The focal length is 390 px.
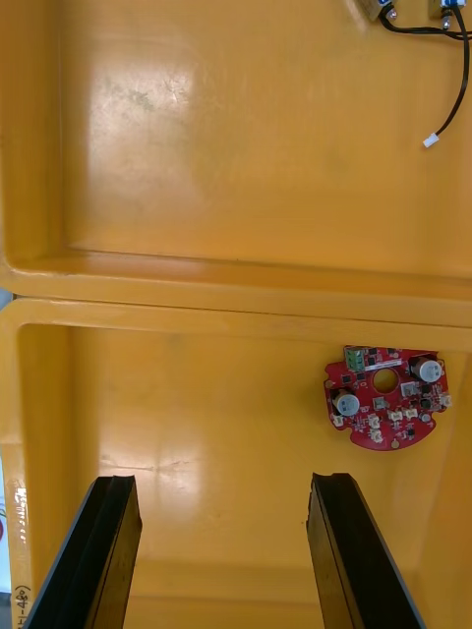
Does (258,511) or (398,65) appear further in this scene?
(258,511)

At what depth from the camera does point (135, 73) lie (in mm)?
245

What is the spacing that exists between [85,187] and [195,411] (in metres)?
0.182

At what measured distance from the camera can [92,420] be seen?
301mm

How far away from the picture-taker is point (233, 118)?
251 mm

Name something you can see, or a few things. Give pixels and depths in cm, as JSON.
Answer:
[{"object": "round red circuit board", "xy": [385, 395], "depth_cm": 28.7}]

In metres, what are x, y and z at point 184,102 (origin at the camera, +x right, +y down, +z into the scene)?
(-0.027, -0.131, 0.249)

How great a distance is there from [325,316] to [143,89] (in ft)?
0.606

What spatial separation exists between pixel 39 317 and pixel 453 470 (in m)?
0.324

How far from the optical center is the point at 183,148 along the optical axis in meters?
0.256

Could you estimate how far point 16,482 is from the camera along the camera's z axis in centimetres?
24.5

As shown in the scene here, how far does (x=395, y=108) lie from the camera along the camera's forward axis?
250mm

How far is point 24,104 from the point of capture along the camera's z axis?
0.729 ft

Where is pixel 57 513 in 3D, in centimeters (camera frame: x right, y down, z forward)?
(-12.9, 16.0, 29.3)

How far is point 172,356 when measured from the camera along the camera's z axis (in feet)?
0.948

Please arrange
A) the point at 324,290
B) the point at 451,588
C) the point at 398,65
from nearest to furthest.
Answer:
1. the point at 324,290
2. the point at 398,65
3. the point at 451,588

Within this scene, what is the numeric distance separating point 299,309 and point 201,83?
15.9 cm

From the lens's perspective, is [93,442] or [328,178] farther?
[93,442]
